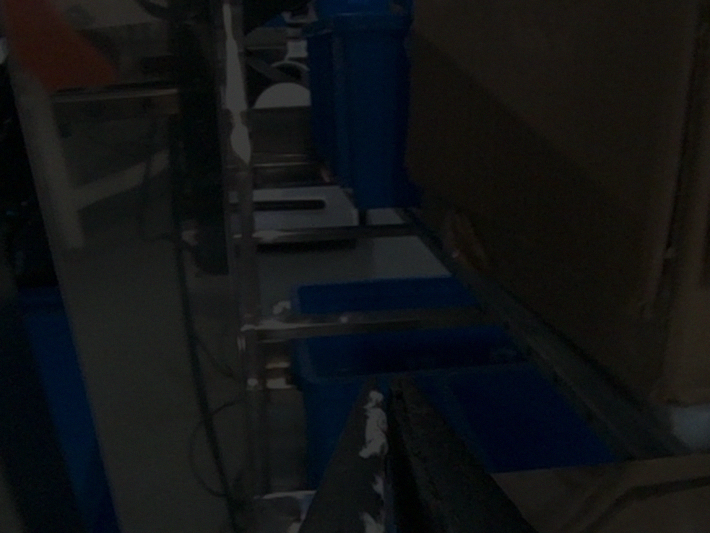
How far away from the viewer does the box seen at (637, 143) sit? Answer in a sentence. That's 25.8 cm.
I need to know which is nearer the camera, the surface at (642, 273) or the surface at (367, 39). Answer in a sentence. The surface at (642, 273) is nearer.
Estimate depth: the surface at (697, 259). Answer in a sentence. I'd estimate 24.2 cm.
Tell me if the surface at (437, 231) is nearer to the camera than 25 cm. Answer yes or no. no
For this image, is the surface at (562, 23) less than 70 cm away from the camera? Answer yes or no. yes
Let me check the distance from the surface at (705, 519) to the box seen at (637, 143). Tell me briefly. About 13.9 cm apart.
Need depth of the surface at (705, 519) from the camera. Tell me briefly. 23.8 cm.
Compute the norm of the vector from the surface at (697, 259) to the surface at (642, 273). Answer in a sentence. That's roughly 2.3 cm.
